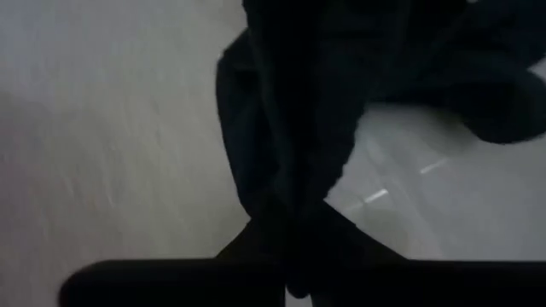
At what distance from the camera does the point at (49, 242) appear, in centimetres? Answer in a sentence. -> Measured from the camera, the point at (49, 242) is 17.5 cm away.
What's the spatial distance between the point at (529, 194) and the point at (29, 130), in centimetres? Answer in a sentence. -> The point at (529, 194) and the point at (29, 130) sit about 31.7 cm from each other.
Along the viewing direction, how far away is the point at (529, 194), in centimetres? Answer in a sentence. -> The point at (529, 194) has a depth from the camera of 15.2 cm.
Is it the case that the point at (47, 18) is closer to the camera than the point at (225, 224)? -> no
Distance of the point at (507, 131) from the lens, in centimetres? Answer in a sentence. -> In camera coordinates, the point at (507, 131) has a depth of 13.3 cm.
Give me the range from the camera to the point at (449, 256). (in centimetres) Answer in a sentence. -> As far as I can tell, the point at (449, 256) is 15.2 cm from the camera.
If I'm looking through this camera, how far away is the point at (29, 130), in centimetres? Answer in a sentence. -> In camera coordinates, the point at (29, 130) has a depth of 18.9 cm.
